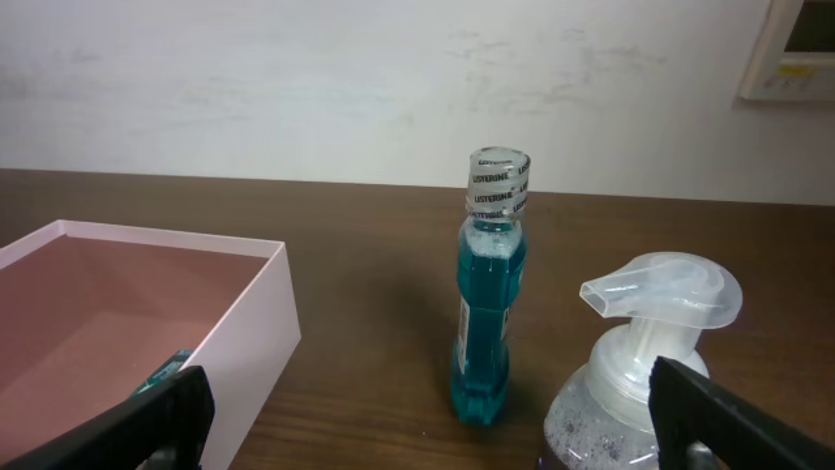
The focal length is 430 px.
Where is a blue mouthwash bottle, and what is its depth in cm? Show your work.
Position in the image: (491, 235)
Edge pixels: (458, 284), (518, 287)
Span in pixels = √((518 − 458)² + (287 − 284)²) = 60 px
Physical span ≈ 3.2 cm
Depth = focal length × physical span / span in pixels = 430 × 3.2 / 60 = 22.9 cm
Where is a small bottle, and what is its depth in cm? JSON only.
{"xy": [671, 289], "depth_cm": 13.9}
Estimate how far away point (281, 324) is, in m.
0.311
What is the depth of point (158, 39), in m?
0.561
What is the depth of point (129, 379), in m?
0.310
